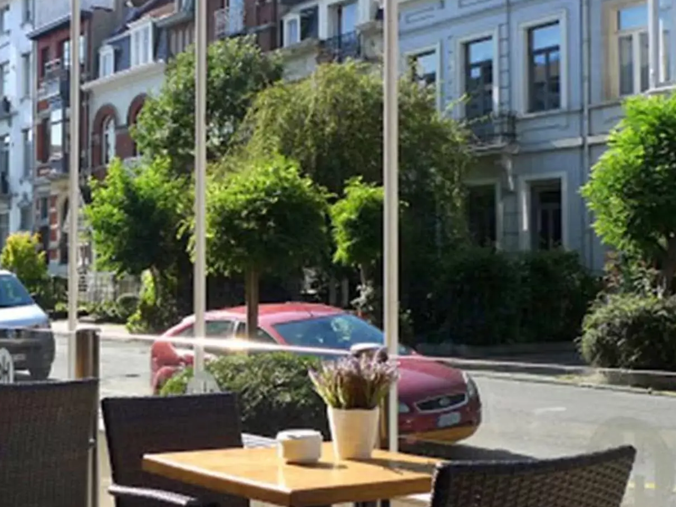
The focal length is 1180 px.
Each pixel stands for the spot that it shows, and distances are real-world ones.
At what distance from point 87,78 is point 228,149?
19.5 m

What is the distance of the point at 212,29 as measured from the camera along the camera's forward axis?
38.4 meters

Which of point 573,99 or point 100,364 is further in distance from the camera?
point 573,99

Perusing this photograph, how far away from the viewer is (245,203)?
1967 centimetres

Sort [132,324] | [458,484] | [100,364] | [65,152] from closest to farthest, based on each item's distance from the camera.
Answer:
1. [458,484]
2. [100,364]
3. [132,324]
4. [65,152]

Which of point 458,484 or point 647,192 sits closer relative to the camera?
point 458,484

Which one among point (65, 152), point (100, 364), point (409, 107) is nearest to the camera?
point (100, 364)

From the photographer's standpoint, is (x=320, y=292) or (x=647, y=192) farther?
(x=320, y=292)

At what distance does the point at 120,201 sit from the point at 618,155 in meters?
11.9

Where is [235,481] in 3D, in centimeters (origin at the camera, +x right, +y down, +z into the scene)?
(-31, 69, 356)

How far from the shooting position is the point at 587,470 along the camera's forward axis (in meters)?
2.96

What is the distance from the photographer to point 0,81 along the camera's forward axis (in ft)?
168

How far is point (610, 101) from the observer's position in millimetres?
26644

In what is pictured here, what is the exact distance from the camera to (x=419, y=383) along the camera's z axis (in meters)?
5.76

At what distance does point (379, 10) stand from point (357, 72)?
14.8ft

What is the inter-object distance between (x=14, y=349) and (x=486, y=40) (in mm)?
21988

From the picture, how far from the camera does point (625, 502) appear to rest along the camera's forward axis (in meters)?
4.91

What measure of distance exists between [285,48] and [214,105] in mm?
2717

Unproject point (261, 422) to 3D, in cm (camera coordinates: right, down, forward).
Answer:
(-44, 97, 677)

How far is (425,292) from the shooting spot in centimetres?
2554

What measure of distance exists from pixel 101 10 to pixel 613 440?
44690mm

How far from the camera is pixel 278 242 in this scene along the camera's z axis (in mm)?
19612

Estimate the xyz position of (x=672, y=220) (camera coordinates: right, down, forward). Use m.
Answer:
(5.34, -0.52, 20.00)
